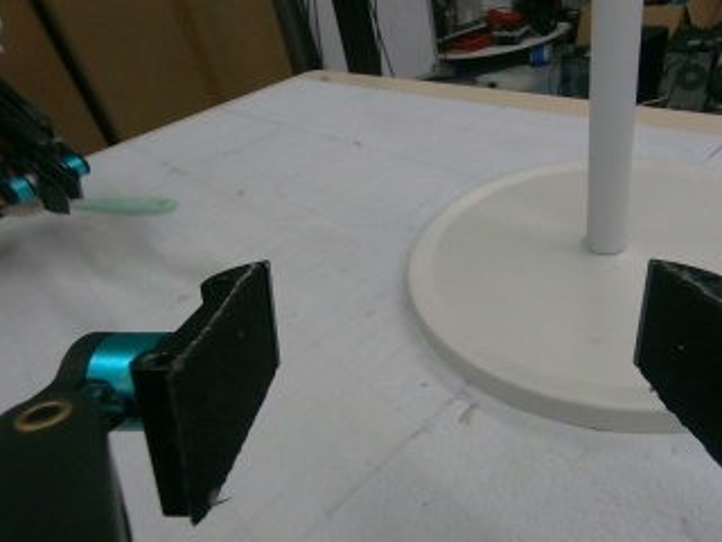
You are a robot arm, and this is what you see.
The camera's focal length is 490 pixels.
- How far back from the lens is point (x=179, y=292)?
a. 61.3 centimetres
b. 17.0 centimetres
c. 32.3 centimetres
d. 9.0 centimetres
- c. 32.3 centimetres
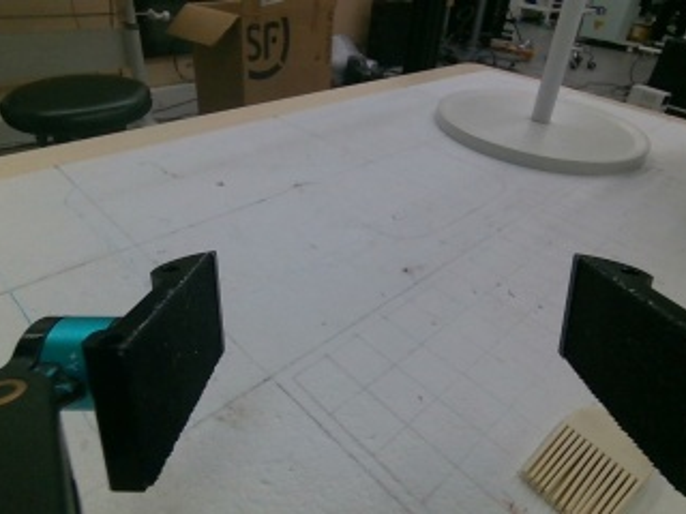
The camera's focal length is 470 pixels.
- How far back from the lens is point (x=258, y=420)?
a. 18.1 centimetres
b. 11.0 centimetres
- a. 18.1 centimetres
